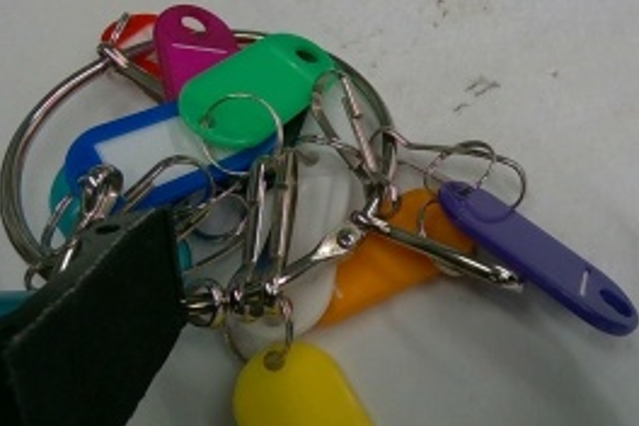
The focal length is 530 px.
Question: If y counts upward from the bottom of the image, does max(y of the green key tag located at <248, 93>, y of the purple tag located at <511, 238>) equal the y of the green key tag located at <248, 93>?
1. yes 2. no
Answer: 1.

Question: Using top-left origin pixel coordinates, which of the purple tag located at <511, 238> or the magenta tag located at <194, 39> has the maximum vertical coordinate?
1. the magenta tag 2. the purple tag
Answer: 2.

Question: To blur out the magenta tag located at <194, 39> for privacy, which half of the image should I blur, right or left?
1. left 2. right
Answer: 1.

